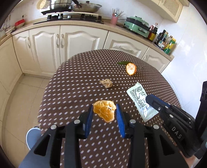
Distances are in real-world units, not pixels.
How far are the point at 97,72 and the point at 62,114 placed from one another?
0.147 m

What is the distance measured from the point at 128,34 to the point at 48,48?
74.2 cm

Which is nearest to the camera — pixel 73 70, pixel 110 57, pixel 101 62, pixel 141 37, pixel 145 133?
pixel 145 133

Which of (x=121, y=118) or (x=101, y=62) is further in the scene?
(x=101, y=62)

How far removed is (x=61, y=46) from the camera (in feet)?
1.917

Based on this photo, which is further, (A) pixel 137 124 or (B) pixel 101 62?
(B) pixel 101 62

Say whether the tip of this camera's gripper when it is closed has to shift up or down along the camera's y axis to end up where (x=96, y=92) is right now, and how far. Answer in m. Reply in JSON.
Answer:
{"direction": "up", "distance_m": 0.021}

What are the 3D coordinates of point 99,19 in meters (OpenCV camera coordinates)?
(-0.051, -0.718, 0.623)

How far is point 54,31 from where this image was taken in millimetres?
452

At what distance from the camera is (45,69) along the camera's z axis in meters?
0.772

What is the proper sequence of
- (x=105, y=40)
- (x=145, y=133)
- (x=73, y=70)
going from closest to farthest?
1. (x=145, y=133)
2. (x=73, y=70)
3. (x=105, y=40)

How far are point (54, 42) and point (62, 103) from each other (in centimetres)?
69.0

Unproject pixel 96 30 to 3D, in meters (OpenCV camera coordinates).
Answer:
(-0.060, -0.435, 0.503)

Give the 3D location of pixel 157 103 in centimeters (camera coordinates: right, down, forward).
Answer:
(9.3, 3.0, 11.4)

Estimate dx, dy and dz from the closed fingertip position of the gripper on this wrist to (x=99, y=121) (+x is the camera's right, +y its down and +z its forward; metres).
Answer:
(-0.010, 0.033, 0.015)

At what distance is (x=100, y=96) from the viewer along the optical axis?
18.2 centimetres

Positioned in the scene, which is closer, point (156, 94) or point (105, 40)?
point (156, 94)

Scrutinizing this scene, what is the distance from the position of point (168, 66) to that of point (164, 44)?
0.272 meters

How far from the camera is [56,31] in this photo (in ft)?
1.489

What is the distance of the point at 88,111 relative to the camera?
9.9 centimetres

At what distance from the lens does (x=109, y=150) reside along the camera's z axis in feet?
0.367

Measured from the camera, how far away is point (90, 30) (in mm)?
501

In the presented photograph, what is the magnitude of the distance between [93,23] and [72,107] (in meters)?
0.595

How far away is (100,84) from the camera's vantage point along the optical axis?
20.6cm

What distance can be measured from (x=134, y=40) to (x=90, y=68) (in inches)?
22.09

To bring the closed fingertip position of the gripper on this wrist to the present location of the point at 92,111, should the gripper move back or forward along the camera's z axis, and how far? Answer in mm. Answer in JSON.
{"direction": "back", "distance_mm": 25}

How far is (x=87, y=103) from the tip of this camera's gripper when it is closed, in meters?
0.047
